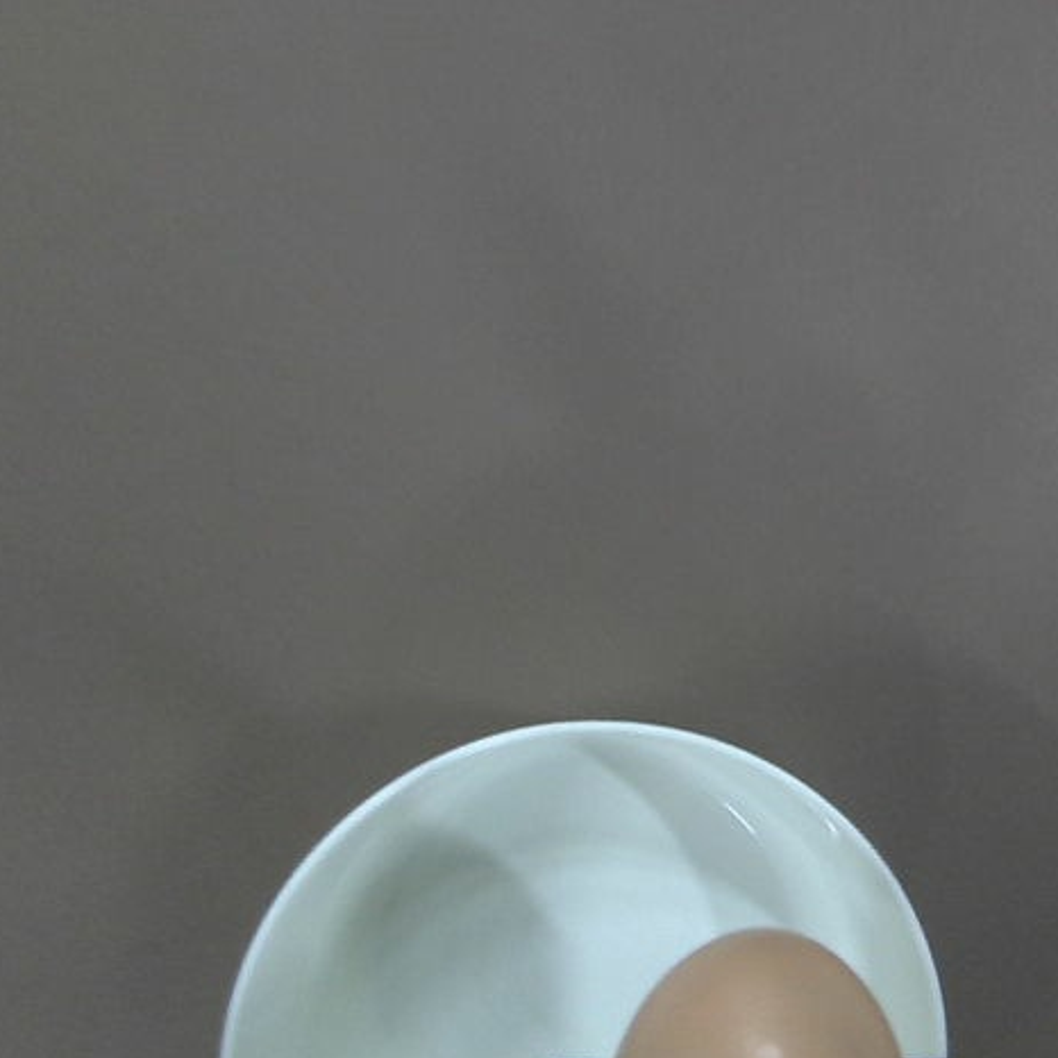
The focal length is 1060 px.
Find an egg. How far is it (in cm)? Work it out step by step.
Location: (763, 1013)
Endpoints: (641, 1008), (879, 1008)
Apparent size = 879 - 641 = 238 px
True size ~ 3.6 cm
Depth = focal length * true size / apparent size = 1060 * 3.6 / 238 = 16.0 cm
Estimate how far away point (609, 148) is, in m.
0.19
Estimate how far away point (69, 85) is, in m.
0.18
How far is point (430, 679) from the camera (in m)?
0.20
